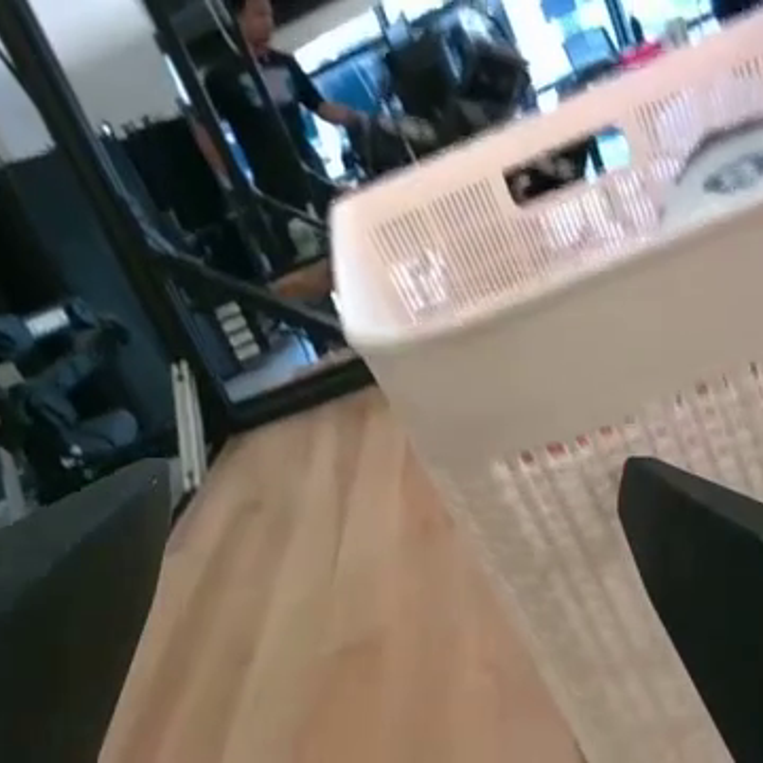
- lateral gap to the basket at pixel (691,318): 4.5 centimeters to the right.
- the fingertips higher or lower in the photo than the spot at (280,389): Lower.
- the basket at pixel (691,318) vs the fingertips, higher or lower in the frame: Higher.
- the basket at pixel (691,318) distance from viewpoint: 11.1 centimeters.
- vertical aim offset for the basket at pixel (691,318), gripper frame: 2.6 centimeters up.
